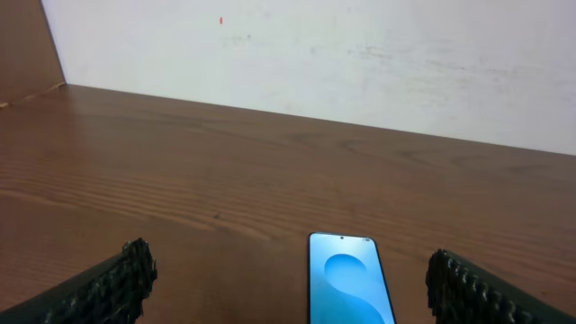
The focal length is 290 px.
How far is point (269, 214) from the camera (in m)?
0.353
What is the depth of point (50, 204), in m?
0.327
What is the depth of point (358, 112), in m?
0.598
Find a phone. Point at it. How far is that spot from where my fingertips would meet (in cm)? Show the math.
Where the fingertips would meet: at (287, 265), depth ≈ 9.5 cm
Phone: at (348, 297), depth ≈ 26.0 cm
Ahead = object depth - fingertip depth = 26.0 - 9.5 = 16.5 cm
Right of the fingertips ≈ 5.3 cm
Down from the fingertips ≈ 8.7 cm
Distance = √(ahead² + right² + down²) = √(16.5² + 5.3² + 8.7²) = 19.4 cm
